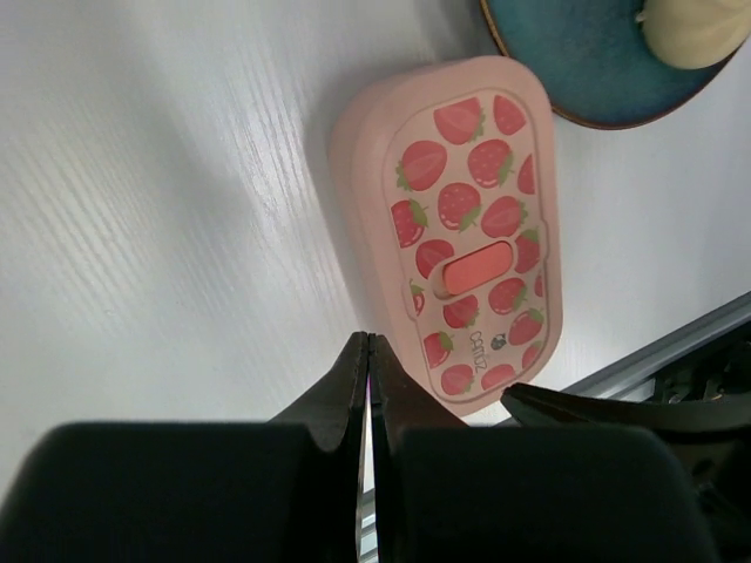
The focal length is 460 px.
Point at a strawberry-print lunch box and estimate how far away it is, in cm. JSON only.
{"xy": [441, 153], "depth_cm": 19.6}
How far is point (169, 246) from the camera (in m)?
0.215
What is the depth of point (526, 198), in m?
0.222
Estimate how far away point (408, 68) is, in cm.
22.6
